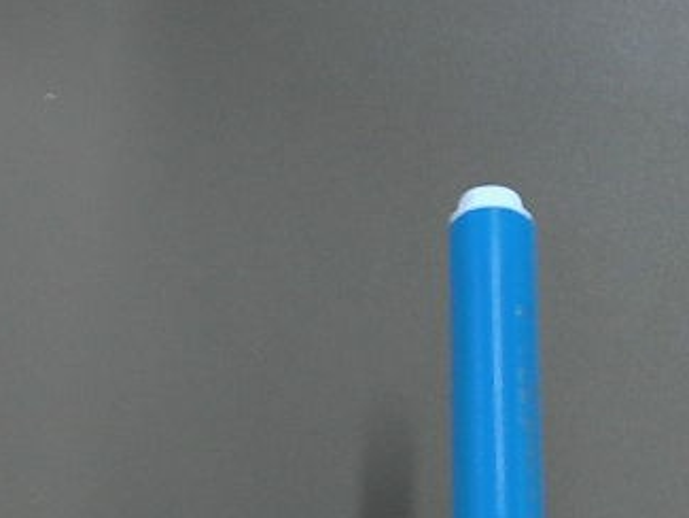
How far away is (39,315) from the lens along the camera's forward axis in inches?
12.59

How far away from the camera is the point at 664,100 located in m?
0.29

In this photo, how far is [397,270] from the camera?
30.1 centimetres

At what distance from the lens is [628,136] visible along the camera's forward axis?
0.29m

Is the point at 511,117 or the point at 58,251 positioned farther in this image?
the point at 58,251

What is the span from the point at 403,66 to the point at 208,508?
0.490 feet

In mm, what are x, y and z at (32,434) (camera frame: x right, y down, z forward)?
(-98, 55, 314)

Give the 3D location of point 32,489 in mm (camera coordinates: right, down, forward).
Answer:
(-98, 72, 311)

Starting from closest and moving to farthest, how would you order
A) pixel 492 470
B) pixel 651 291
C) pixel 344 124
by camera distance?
pixel 492 470
pixel 651 291
pixel 344 124

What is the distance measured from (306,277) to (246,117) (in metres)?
0.06

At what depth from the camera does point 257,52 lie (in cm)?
32.0

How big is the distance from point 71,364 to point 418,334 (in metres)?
0.11

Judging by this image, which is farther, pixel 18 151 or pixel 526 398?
pixel 18 151

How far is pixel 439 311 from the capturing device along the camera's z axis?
0.30 metres

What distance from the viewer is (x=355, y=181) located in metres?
0.31

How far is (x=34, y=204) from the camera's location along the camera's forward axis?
1.069 ft

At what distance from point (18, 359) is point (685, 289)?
209 mm

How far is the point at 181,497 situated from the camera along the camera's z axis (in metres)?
0.30

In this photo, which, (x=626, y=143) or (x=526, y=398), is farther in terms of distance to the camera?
(x=626, y=143)

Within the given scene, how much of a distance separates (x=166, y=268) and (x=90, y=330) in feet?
0.10

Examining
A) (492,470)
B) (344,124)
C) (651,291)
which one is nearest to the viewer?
(492,470)

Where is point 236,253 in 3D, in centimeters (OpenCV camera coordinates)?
(-3.4, -0.1, 31.1)

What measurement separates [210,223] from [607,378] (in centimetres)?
13.2
